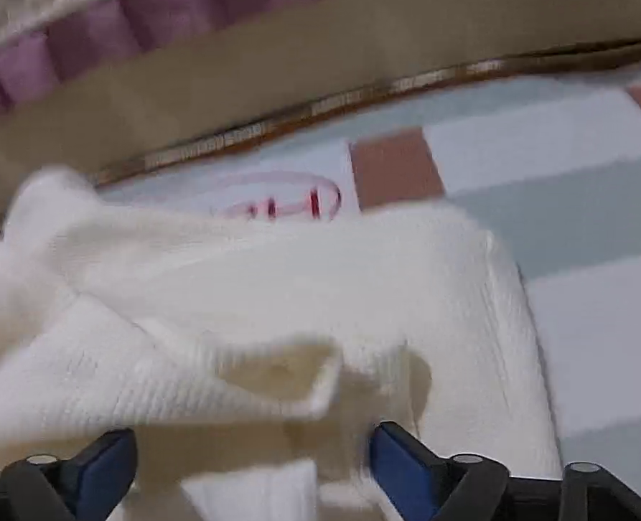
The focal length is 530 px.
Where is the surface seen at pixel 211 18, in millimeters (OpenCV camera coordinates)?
(-61, -147, 296)

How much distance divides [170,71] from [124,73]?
1.25 inches

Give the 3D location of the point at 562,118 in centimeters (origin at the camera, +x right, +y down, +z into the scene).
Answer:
(14.1, -8.4, 28.3)

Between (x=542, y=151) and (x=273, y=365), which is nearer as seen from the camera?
(x=273, y=365)

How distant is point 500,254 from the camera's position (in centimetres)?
20.3

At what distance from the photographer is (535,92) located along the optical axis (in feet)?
1.007

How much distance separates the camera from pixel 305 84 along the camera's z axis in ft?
1.151

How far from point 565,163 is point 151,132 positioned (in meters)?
0.275

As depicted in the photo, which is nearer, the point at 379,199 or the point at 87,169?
the point at 379,199

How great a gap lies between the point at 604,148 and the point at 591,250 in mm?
78

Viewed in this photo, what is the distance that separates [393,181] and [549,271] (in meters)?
0.101

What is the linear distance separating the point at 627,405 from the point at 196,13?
0.974 feet

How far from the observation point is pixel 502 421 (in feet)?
0.451

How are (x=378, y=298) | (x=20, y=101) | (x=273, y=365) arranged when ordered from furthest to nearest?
(x=20, y=101) > (x=378, y=298) > (x=273, y=365)

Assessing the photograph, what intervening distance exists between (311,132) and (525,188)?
146 mm

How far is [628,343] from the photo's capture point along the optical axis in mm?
179

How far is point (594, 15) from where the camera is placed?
0.312 metres

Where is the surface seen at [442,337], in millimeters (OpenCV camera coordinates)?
(35, 22, 152)

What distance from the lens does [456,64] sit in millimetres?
344

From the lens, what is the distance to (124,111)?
1.164 feet

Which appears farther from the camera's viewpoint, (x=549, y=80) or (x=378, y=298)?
(x=549, y=80)

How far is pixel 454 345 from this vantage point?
150mm

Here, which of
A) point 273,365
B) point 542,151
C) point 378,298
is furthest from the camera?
point 542,151
